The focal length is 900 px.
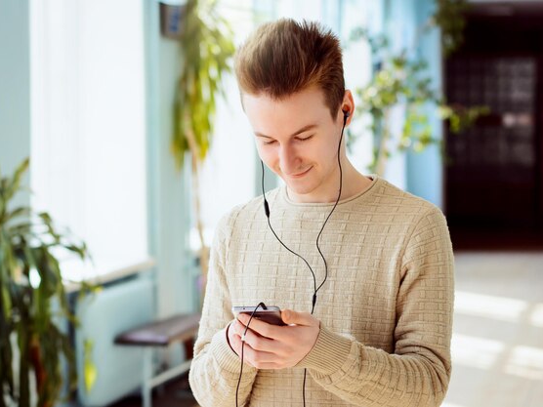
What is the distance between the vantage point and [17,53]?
4.51 meters

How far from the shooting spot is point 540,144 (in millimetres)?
16906

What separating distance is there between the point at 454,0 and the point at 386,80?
3.14 metres

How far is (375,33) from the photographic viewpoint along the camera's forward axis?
35.6ft

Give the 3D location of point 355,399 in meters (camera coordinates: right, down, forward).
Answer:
(0.15, 0.35, 1.61)

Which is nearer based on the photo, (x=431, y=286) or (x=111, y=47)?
(x=431, y=286)

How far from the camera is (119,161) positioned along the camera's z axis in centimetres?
607

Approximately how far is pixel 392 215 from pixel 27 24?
3335mm

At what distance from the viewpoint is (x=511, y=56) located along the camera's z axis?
16.8 metres

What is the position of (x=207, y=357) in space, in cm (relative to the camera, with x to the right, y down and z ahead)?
(-12, 30, 174)

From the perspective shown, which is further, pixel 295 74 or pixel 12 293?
pixel 12 293

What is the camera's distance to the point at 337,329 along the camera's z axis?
172 cm

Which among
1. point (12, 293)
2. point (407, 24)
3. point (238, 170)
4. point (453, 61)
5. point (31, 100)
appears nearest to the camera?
point (12, 293)

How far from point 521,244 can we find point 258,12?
8.73 meters

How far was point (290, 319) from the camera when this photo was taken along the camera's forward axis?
1.49 meters

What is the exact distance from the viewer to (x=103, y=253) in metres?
6.12

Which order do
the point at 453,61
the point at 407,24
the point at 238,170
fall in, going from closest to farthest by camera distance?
the point at 238,170 < the point at 407,24 < the point at 453,61

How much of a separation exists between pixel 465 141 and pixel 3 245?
1433 cm

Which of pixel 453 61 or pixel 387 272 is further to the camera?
pixel 453 61

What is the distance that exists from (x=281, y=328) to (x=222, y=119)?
20.5 feet

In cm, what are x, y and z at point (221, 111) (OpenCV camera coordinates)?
(-43, -79, 773)

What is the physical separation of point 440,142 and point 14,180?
7.17m

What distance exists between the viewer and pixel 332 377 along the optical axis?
1569mm
